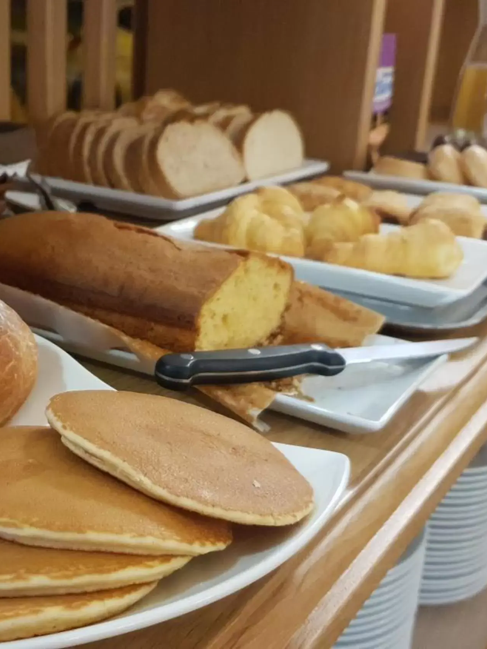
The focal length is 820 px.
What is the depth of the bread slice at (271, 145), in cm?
134.2
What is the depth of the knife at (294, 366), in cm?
59.2
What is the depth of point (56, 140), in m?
1.260
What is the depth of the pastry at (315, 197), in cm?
114.4
